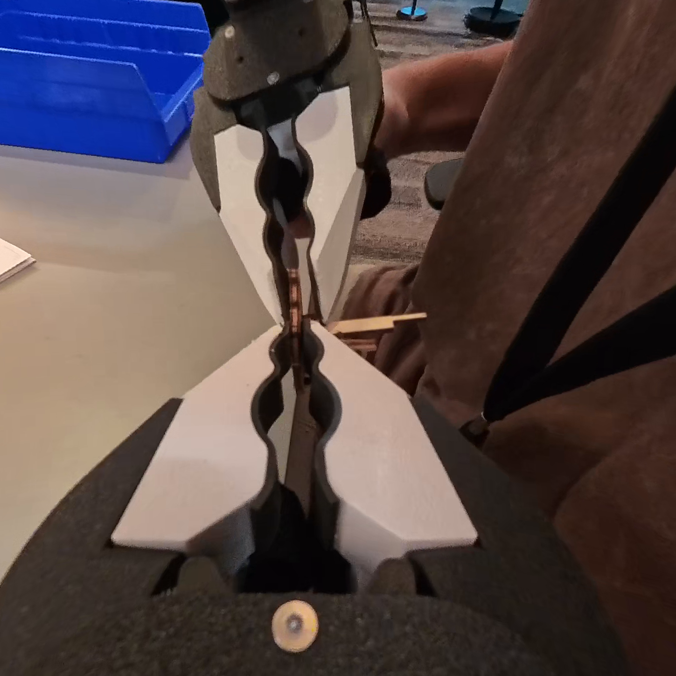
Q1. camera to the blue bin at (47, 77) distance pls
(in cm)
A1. 37.7 centimetres.

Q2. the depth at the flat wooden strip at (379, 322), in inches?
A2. 6.1 inches.

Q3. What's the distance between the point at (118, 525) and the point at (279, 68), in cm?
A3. 19.3 centimetres.

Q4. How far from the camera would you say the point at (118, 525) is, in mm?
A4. 60 millimetres.

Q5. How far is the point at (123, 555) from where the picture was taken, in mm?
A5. 55 millimetres.

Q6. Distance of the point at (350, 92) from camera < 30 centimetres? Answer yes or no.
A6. Yes.

